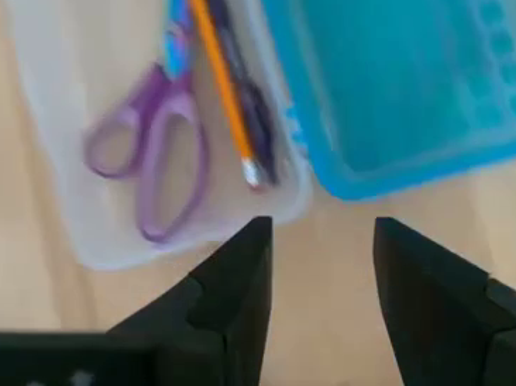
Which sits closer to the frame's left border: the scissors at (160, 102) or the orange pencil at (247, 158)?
the scissors

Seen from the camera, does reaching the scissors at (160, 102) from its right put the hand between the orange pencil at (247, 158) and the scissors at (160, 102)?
yes

